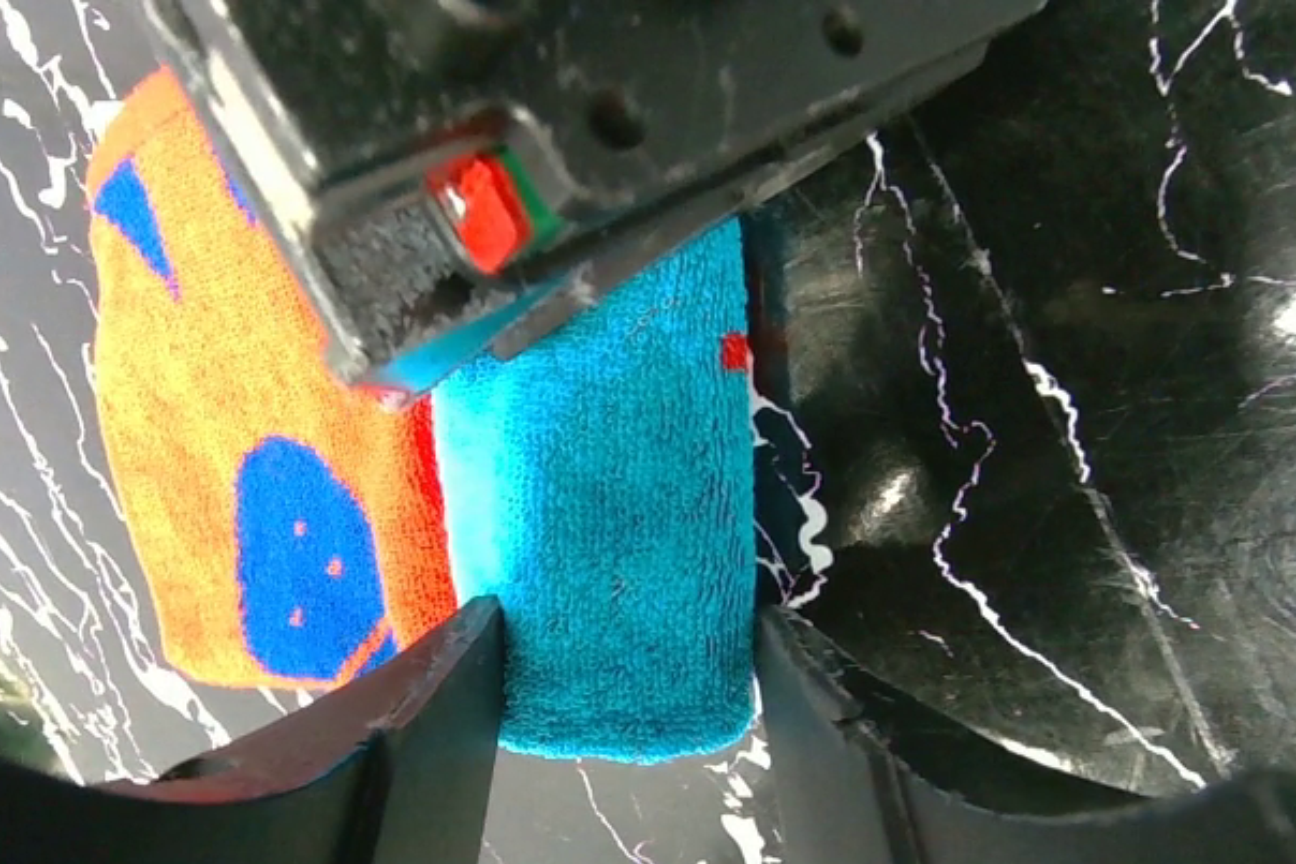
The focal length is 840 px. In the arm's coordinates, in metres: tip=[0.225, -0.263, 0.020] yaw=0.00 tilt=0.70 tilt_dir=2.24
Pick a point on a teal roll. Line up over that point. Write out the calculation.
Teal roll: at (610, 539)
Where the gripper would land: (634, 630)
Gap right in the picture ≈ 0.002 m
Gap up in the picture ≈ 0.021 m
Picture right, in the arm's axes = (cos(yaw), sin(yaw)) = (cos(0.00), sin(0.00)) = (1.000, 0.000)
Picture up, in the arm's axes = (-sin(yaw), cos(yaw)) = (0.000, 1.000)
Move = gap right × picture right + gap up × picture up = 0.002 × (1.000, 0.000) + 0.021 × (0.000, 1.000) = (0.002, 0.021) m
Goal = tip + move = (0.225, -0.263) + (0.002, 0.021) = (0.227, -0.242) m
Distance to move = √(0.002² + 0.021²) = 0.021 m
Lined up already (within 0.02 m)? 0.021 ≥ 0.02, so no
